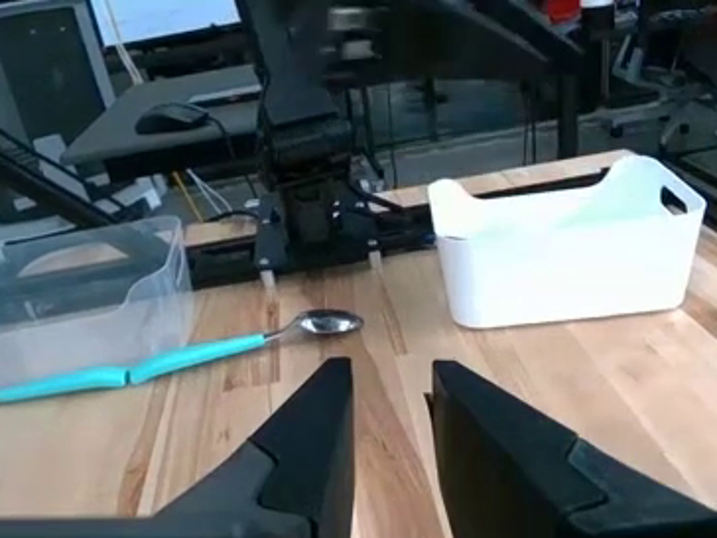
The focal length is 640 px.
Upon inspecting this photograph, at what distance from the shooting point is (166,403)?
0.473 metres

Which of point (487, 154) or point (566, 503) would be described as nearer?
point (566, 503)

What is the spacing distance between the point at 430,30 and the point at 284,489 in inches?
11.64

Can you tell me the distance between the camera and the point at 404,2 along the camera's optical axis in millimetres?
314

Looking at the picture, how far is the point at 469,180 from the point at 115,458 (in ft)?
1.694

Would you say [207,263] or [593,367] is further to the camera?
[207,263]

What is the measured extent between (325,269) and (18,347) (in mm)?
283

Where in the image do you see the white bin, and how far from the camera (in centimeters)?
(562,241), 46.2 centimeters

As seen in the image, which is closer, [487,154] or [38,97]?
[38,97]

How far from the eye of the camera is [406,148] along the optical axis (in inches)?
142.43

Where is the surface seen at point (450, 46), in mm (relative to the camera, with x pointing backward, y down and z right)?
(-320, -111, 46)

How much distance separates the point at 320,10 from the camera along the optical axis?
30.1 cm

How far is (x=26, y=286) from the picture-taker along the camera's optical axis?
60.6 cm

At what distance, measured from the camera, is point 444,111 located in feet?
11.642

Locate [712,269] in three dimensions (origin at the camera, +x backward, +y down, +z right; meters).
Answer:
(-0.534, 0.000, 0.292)

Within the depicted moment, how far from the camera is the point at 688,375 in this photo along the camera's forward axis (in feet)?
1.383

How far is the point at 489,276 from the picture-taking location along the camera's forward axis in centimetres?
47.8

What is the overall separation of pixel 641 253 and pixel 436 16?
0.251 meters
